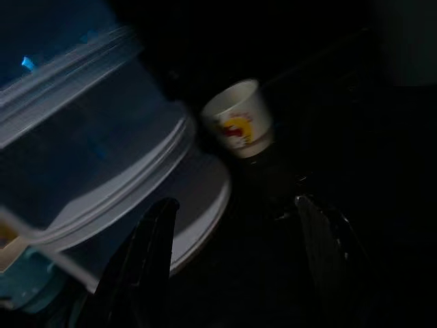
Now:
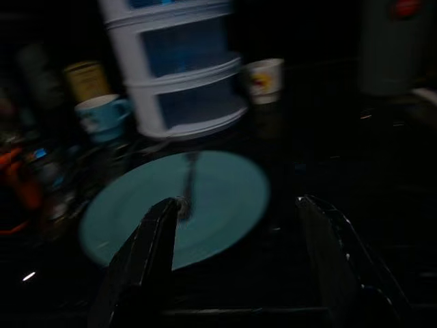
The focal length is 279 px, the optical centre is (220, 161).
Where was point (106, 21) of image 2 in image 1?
out of view
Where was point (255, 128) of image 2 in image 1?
[256, 220]
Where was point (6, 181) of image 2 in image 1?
out of view
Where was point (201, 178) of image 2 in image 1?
out of view
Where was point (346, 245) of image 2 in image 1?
on the gripper
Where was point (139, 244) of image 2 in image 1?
on the gripper
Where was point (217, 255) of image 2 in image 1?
out of view
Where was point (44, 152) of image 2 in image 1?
out of view
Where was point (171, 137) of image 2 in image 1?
hidden
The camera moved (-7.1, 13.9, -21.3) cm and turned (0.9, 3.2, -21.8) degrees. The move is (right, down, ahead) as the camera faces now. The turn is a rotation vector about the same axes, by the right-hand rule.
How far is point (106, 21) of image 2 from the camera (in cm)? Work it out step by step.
Same point in image 1: out of view, so can't triangulate
Depth by eye ≈ 47.7 cm
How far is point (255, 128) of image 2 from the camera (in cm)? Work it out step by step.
Same point in image 1: (256, 220)
Lens distortion: small
Corrected for the turn = (256, 220) rotated by (-0.9, -3.2, 21.8) degrees = (215, 231)
Shift in y = 231 - 128 = 103 px
Pixels from centre = 231 - 161 = 70 px
Depth = (focal length · move down - pixels from centre · move ahead) / shift = (279 · 13.9 - 70 · (-21.3)) / 103 = (3878.1 - (-1491)) / 103 = 5369.1 / 103 = 52.1 cm
